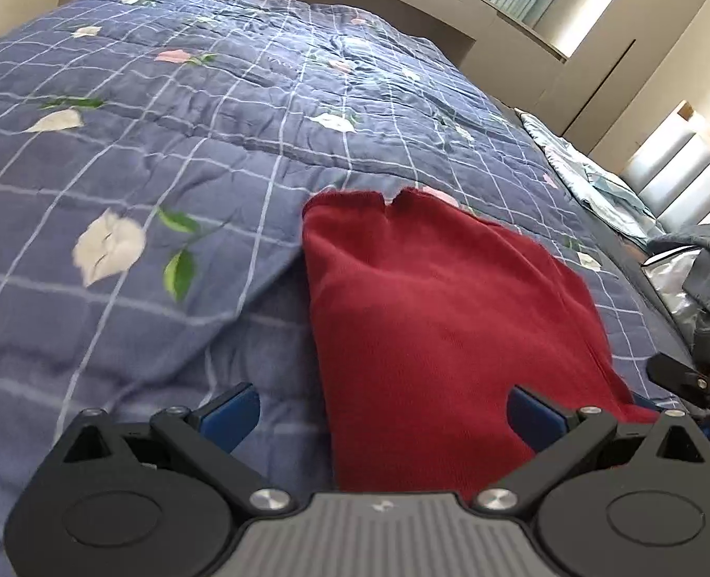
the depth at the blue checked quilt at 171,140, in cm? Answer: Maybe 27 cm.
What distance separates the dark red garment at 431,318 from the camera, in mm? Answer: That's 171 mm.
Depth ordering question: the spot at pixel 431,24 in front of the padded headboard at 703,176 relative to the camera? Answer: No
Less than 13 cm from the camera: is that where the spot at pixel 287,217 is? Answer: No
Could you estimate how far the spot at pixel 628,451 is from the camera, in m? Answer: It's about 0.08 m away.
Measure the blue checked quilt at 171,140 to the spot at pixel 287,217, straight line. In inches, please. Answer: It comes to 5 in.
